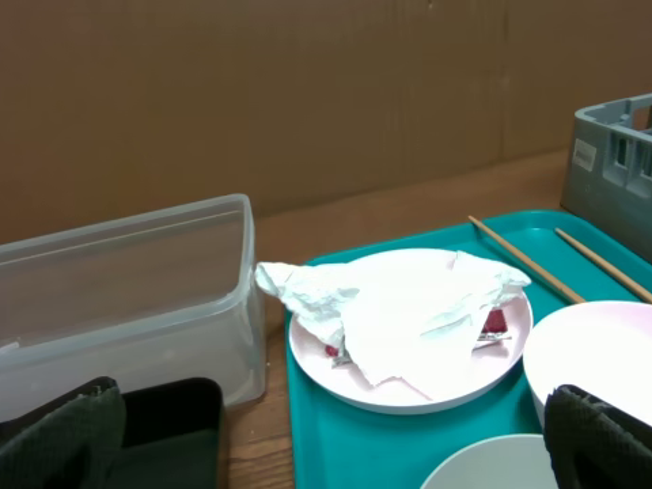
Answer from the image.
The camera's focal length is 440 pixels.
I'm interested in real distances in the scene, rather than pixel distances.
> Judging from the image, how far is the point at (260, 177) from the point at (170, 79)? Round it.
16 cm
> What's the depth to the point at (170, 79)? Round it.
54 cm
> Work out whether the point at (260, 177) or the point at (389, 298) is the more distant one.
the point at (260, 177)
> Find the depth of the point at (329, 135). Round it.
59 cm
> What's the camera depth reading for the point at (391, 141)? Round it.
61 cm
